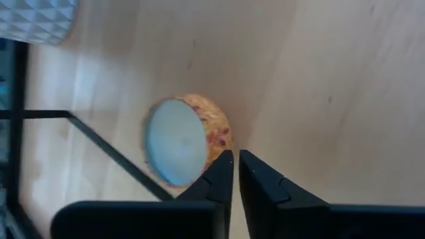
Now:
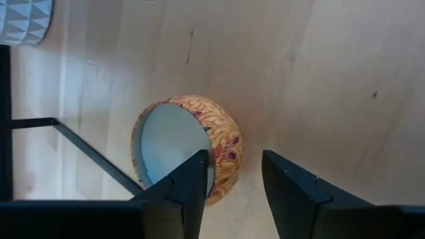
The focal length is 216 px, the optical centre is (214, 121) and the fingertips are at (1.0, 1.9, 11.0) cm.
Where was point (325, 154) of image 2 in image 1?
[293, 144]
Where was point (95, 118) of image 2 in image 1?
[105, 113]
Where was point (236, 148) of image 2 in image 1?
[226, 137]
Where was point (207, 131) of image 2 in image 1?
[203, 122]
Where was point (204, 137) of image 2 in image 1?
[200, 126]
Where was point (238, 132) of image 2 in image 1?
[227, 124]
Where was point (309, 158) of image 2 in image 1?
[281, 147]
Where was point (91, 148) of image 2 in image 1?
[100, 138]
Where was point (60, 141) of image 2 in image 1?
[71, 132]
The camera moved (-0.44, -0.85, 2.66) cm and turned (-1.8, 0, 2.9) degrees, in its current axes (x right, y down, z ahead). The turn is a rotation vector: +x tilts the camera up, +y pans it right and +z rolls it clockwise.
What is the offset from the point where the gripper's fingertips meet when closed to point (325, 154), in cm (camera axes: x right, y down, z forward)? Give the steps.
In image 1: (293, 144)
Lens distortion: small
Corrected for the turn = (293, 144) rotated by (1.8, 0, -2.9) degrees = (294, 133)
Parallax in x = 294 - 325 = -31 px
Pixels from centre = 294 - 214 = 80 px
Depth = (focal length * move right - pixels from centre * move ahead) / parallax = (216 * (-0.44) - 80 * 2.66) / (-31) = (-95.04 - 212.8) / (-31) = -307.84 / (-31) = 9.9 cm
Right of the camera = (x - centre x) * depth / focal length = (325 - 214) * 9.9 / 216 = 5.1 cm
Down from the camera = (y - centre y) * depth / focal length = (154 - 121) * 9.9 / 216 = 1.5 cm
Offset = (right, down, depth) - fingertips = (5.1, 1.5, 9.9) - (1.0, 1.9, 11.0) = (4.1, -0.4, -1.1) cm
Would the fingertips close on that exact spot? maybe
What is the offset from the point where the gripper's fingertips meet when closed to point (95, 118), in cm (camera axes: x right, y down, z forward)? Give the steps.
In image 1: (105, 113)
Lens distortion: small
Corrected for the turn = (105, 113) rotated by (1.8, 0, -2.9) degrees = (104, 112)
Parallax in x = 104 - 95 = 9 px, too small to triangulate
Depth by eye ≈ 20.0 cm
Right of the camera = (x - centre x) * depth / focal length = (95 - 214) * 20.0 / 216 = -11.0 cm
Down from the camera = (y - centre y) * depth / focal length = (118 - 121) * 20.0 / 216 = -0.3 cm
Offset = (right, down, depth) - fingertips = (-11.0, -0.3, 20.0) - (1.0, 1.9, 11.0) = (-12.0, -2.2, 9.0) cm
Would the fingertips close on that exact spot? no
